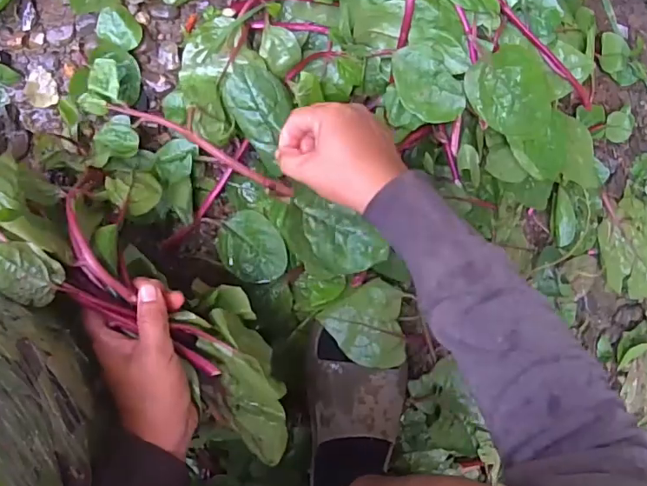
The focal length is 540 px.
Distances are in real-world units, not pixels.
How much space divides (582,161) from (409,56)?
0.248m

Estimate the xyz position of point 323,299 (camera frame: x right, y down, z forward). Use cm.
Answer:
(0.1, 5.5, 53.0)

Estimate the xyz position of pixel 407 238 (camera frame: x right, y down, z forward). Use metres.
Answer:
(0.059, -0.004, 0.370)

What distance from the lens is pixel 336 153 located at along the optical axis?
39.1 cm

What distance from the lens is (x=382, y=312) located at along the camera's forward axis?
533mm

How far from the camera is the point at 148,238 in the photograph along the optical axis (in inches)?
20.85

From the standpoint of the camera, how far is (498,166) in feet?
1.750

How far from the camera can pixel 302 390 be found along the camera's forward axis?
1.843 feet

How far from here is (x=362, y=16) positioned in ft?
1.504

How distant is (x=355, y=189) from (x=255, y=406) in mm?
192

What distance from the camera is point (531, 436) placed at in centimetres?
31.7

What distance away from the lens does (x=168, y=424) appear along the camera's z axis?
0.334m

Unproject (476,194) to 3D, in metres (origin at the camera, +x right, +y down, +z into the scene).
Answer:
(0.164, -0.053, 0.549)

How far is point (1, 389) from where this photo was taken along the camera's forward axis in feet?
0.706
